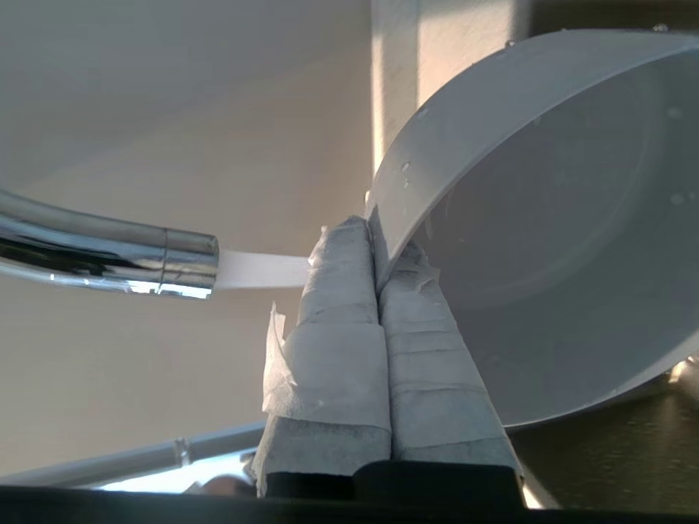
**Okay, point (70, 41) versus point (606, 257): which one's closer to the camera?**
Point (606, 257).

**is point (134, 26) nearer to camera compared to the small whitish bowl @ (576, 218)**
No.

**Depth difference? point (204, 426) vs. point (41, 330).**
11.1 centimeters.

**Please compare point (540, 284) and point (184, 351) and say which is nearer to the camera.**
Point (540, 284).

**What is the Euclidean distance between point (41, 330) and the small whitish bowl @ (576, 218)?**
53.2 centimeters.

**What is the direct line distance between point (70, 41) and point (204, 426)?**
46.4 centimeters.

